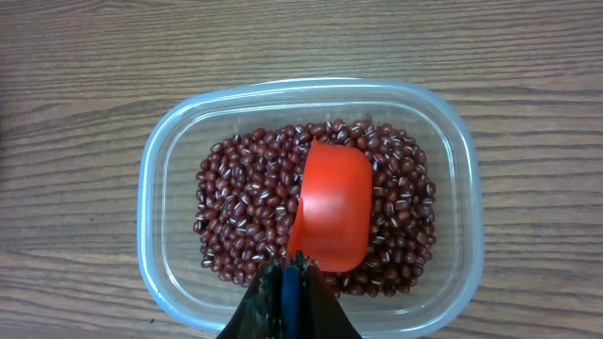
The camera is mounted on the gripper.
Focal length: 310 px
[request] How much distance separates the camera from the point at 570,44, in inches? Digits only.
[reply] 7.9
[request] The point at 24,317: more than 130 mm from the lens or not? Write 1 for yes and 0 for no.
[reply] 1
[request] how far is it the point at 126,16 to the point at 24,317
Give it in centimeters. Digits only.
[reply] 24.9
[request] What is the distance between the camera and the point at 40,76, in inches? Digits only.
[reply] 10.0
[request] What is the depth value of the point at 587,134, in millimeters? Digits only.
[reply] 192
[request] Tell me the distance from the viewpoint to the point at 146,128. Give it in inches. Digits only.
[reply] 9.3
